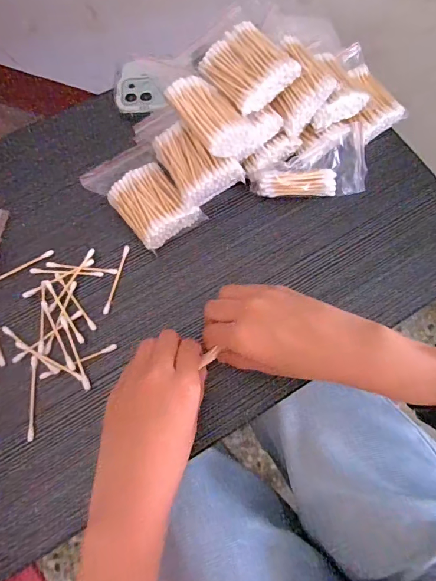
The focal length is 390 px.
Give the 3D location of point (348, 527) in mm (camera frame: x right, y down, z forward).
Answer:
(120, 214, 369)

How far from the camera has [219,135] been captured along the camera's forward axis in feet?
1.00

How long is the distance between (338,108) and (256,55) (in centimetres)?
9.5

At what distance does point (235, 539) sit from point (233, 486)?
4.1cm

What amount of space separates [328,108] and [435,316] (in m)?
0.67

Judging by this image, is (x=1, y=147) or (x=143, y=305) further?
(x=1, y=147)

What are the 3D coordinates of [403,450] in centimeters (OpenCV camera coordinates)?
(18.1, 15.4, 38.6)

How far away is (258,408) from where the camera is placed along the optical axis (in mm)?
347

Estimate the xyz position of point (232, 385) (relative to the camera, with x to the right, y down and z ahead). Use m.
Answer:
(0.014, 0.081, 0.347)

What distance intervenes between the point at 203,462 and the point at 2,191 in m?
0.34

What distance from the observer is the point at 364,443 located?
37.5 centimetres

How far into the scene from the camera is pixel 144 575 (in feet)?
0.83

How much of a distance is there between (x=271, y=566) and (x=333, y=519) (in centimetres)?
6.9

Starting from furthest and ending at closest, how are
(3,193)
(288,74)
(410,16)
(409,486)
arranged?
(410,16) → (3,193) → (409,486) → (288,74)

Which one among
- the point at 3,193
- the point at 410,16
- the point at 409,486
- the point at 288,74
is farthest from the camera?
the point at 410,16

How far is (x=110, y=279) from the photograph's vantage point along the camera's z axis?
384 millimetres

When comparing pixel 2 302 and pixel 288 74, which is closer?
pixel 288 74

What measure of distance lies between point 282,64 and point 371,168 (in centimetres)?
15.4

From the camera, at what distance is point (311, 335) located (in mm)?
275

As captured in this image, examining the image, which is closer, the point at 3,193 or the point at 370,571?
the point at 370,571

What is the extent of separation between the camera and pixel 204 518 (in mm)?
372

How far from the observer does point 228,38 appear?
0.34m

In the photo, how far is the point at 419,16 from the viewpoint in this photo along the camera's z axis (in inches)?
18.27
